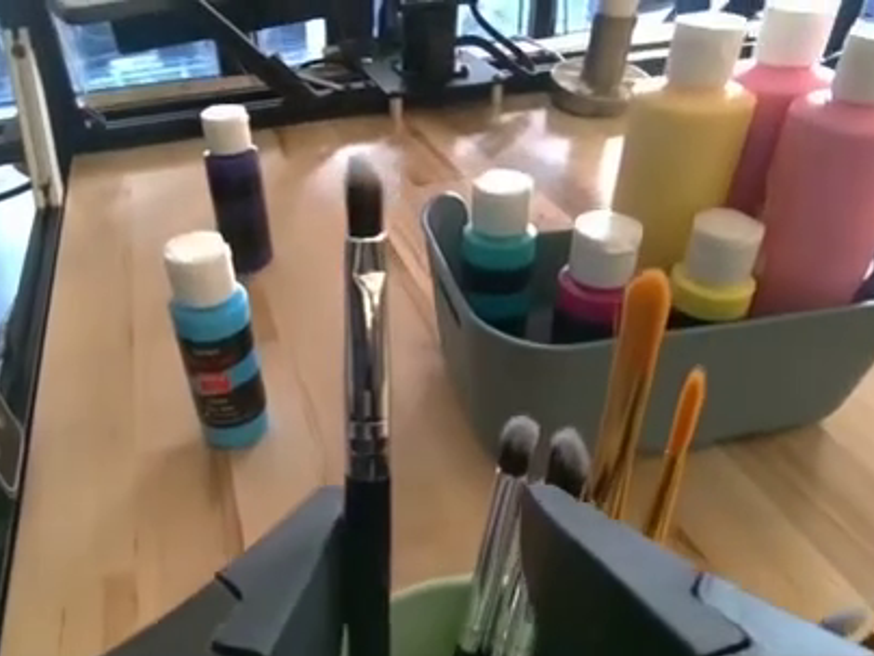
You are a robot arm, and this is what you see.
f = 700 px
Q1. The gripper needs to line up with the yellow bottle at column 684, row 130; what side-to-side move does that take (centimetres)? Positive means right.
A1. 11.1

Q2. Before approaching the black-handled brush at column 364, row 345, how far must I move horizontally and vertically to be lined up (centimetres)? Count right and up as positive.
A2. (-1.3, 2.8)

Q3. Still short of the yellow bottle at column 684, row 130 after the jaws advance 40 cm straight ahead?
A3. Nope

